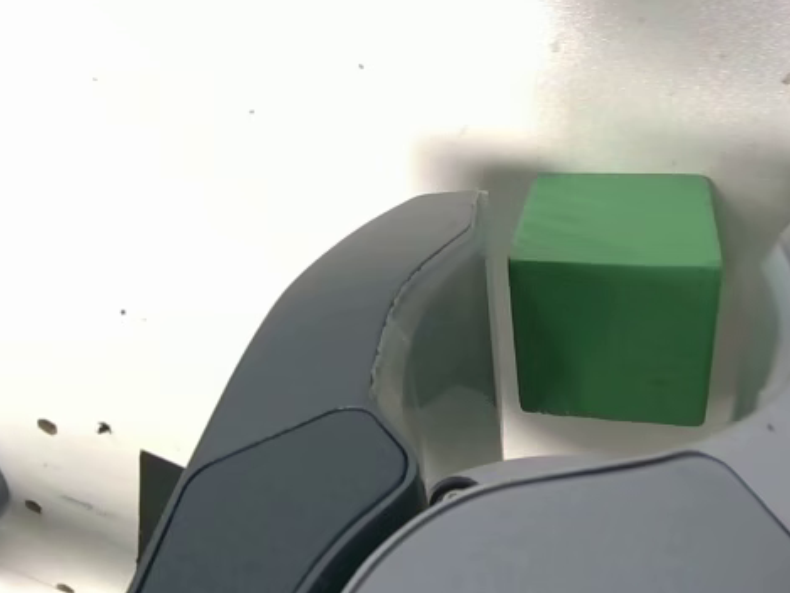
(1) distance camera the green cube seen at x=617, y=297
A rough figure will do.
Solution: 13 cm
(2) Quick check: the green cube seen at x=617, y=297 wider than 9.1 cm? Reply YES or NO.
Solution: NO
